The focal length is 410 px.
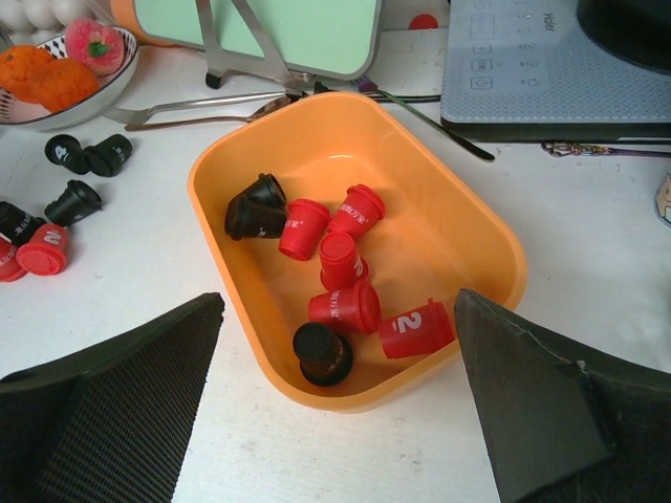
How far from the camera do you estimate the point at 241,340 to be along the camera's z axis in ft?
0.99

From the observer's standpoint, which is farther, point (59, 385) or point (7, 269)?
point (7, 269)

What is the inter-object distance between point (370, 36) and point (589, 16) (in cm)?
19.3

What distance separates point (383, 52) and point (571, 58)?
0.21m

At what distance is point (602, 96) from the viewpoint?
0.31 metres

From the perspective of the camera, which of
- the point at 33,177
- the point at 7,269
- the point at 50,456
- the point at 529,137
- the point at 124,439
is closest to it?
the point at 50,456

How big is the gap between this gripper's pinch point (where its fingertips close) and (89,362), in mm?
79

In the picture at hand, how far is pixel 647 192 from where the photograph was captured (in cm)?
31.6

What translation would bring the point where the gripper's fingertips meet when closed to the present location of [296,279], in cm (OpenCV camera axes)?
(-2.7, 0.2, 17.3)

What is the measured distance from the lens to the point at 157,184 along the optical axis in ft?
1.37

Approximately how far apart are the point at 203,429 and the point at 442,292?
188mm

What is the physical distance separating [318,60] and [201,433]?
1.101 ft

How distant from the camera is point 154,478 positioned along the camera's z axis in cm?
9.8

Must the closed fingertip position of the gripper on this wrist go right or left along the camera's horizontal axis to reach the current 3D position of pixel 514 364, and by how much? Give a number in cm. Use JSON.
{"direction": "right", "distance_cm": 4.9}

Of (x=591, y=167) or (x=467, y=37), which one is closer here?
(x=591, y=167)

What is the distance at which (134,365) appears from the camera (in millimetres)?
89

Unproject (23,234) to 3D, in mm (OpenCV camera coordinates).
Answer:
(-296, -19, 383)

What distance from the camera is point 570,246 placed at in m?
0.30

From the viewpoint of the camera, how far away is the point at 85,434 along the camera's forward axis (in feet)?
0.24

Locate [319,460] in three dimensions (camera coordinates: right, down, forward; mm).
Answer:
(-12, 125, 248)

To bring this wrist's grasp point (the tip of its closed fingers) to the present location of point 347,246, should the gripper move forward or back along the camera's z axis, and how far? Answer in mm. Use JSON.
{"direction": "forward", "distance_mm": 131}

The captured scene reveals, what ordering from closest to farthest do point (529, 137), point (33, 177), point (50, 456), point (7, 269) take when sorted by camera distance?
1. point (50, 456)
2. point (529, 137)
3. point (7, 269)
4. point (33, 177)

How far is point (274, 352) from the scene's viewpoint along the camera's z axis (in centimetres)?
24.6

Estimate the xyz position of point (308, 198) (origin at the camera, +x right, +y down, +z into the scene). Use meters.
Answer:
(-0.027, -0.049, 0.367)

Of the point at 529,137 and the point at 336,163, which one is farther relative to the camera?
the point at 336,163

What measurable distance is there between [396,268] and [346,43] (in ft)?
0.70

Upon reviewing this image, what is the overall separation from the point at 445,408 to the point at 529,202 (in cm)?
18.0
